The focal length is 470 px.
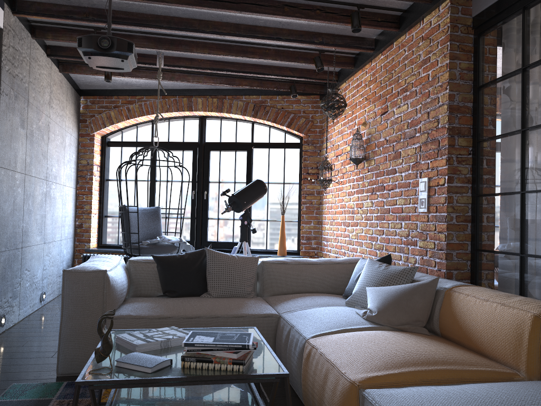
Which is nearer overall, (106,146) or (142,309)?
(142,309)

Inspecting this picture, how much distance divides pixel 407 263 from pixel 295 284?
915 mm

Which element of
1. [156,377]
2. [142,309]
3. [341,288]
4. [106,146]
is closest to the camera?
[156,377]

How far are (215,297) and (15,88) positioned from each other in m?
2.47

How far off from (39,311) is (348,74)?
4.06 m

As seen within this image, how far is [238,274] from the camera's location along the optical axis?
3.56 m

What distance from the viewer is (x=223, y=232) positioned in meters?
44.2

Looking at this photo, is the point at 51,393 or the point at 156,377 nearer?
the point at 156,377

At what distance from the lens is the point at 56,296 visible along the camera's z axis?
5.54 meters

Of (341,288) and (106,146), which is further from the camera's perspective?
(106,146)

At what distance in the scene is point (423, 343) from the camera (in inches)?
87.7

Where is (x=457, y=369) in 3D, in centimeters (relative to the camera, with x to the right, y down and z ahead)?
(78, 68, 195)

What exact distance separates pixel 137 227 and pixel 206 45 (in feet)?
6.52

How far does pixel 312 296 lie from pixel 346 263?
0.63m

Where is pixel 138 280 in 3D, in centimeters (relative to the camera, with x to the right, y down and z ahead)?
(-102, 58, 361)

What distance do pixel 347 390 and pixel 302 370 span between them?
0.58 meters

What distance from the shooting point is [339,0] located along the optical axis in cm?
369

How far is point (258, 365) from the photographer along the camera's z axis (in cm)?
186

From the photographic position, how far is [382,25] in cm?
389

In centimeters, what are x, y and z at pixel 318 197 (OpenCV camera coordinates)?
(63, -11, 614)

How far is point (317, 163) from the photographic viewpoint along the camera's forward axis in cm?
616

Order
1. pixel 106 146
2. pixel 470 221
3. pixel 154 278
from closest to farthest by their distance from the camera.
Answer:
pixel 470 221
pixel 154 278
pixel 106 146

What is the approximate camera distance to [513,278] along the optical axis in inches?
113
